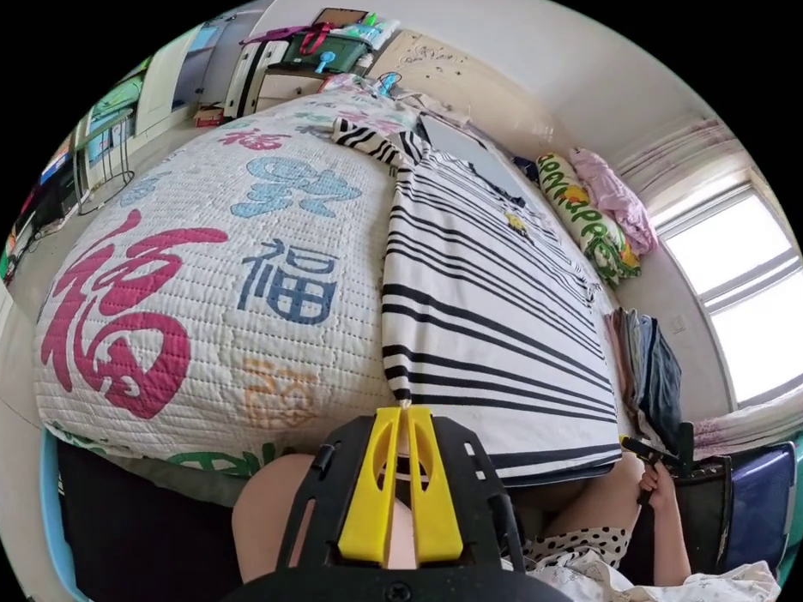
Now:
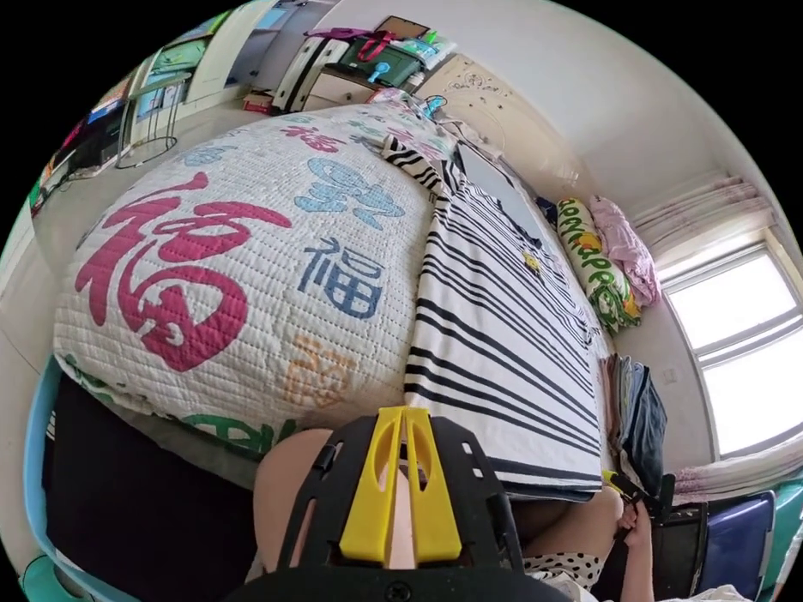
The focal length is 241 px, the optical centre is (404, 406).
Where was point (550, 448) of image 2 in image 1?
[560, 426]
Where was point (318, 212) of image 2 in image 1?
[259, 215]
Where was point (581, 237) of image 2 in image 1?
[566, 191]
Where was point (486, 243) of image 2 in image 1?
[461, 210]
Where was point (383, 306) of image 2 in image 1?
[338, 304]
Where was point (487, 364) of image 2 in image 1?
[476, 345]
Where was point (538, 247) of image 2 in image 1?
[521, 206]
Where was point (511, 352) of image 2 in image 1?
[504, 325]
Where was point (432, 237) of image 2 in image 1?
[396, 211]
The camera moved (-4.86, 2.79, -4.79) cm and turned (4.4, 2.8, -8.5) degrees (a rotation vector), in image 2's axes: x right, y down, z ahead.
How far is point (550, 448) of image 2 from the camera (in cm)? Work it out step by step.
In image 1: (560, 426)
Lens distortion: too large to triangulate
Depth ≈ 51.9 cm
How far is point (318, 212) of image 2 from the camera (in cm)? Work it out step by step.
In image 1: (259, 215)
Lens distortion: too large to triangulate
Depth ≈ 33.0 cm
